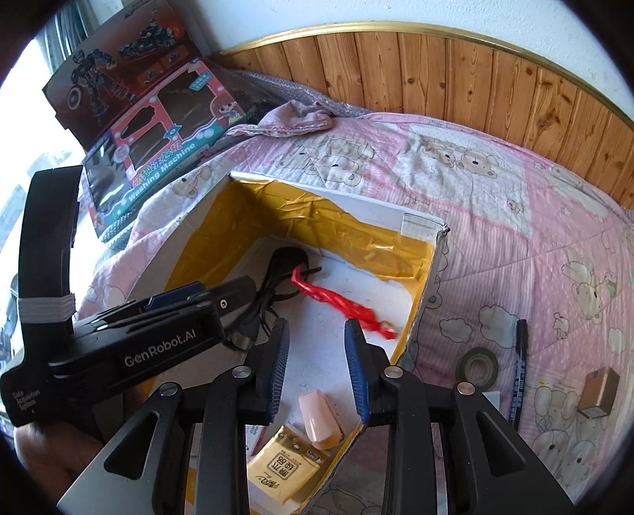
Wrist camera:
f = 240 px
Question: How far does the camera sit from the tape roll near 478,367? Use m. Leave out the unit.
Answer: 0.190

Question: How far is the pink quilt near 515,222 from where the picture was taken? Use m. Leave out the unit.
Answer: 0.265

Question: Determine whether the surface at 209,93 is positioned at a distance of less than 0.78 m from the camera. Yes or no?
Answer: yes

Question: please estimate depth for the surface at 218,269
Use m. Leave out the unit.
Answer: 0.282

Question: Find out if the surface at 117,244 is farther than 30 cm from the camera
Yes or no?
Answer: yes

